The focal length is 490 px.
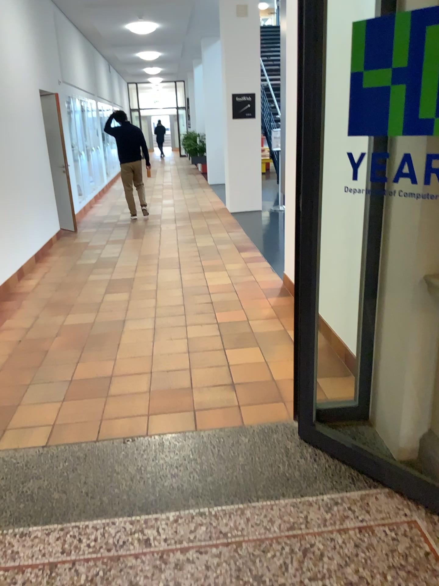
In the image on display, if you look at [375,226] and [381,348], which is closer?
[375,226]

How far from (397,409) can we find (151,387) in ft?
4.72

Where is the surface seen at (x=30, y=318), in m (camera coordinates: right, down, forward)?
(-1.62, 0.27, 4.19)

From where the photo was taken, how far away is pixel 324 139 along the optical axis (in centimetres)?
305

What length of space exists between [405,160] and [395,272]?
1.85 ft

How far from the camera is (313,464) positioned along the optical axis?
2227mm

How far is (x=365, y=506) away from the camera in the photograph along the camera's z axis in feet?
6.49

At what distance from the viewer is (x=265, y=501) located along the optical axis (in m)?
2.02

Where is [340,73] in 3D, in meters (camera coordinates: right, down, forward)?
(0.71, -1.25, 2.85)

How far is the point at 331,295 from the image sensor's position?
3381 mm

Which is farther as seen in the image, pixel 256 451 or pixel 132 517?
pixel 256 451

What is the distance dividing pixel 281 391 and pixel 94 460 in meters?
1.12

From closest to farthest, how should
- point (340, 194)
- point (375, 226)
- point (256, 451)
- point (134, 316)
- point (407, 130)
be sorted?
point (407, 130) < point (375, 226) < point (256, 451) < point (340, 194) < point (134, 316)

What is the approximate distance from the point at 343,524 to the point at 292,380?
69 centimetres

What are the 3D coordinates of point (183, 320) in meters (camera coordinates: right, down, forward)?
(-0.29, 0.28, 3.97)

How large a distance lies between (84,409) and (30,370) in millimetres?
718

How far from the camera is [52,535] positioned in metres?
1.88

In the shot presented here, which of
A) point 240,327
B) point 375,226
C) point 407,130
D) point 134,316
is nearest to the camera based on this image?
point 407,130

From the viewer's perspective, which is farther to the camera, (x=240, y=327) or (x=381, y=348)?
(x=240, y=327)

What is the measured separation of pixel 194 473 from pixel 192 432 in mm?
317

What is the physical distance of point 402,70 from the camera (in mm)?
1628

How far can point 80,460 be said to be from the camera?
233 cm

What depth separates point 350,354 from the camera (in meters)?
3.22
